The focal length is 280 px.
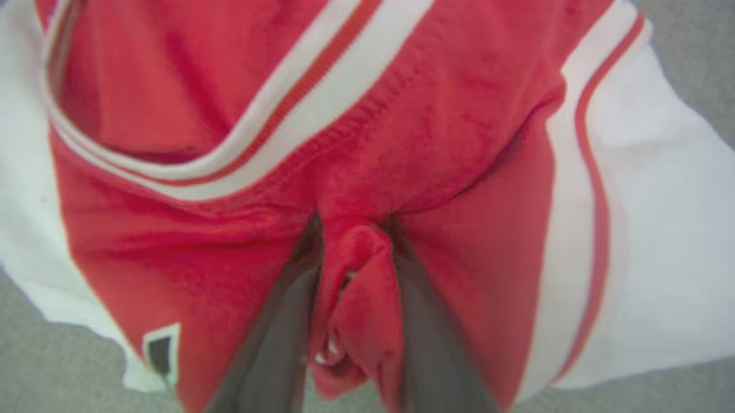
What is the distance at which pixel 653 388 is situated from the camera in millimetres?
96

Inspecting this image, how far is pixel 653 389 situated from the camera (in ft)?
0.314
